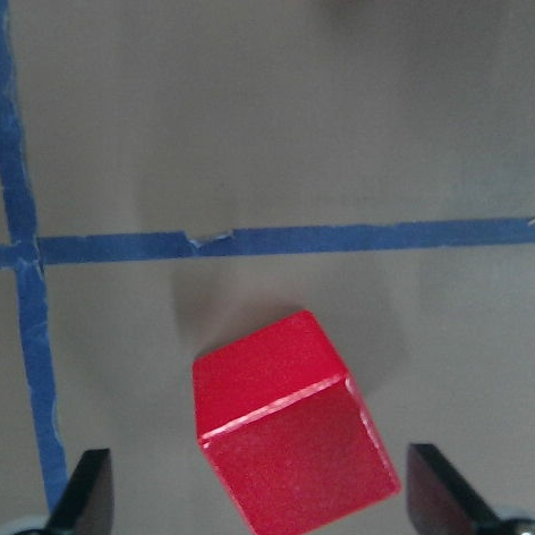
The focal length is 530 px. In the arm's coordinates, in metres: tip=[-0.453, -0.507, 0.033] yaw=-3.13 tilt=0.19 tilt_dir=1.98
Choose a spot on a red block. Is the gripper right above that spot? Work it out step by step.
Red block: at (288, 439)
Going straight down, the gripper lands at: (255, 462)
Offset right in the picture ≈ 0.009 m
Offset up in the picture ≈ 0.010 m
Picture right, in the arm's axes = (cos(yaw), sin(yaw)) = (cos(-3.13), sin(-3.13)) = (-1.000, -0.012)
Picture up, in the arm's axes = (-sin(yaw), cos(yaw)) = (0.012, -1.000)
Move = offset right × picture right + offset up × picture up = 0.009 × (-1.000, -0.012) + 0.010 × (0.012, -1.000) = (-0.009, -0.010) m
Target = tip + move = (-0.453, -0.507) + (-0.009, -0.010) = (-0.462, -0.517) m
Distance to move = √((-0.009)² + (-0.010)²) = 0.013 m
Lined up (within 0.02 m)? 0.013 < 0.02, so yes
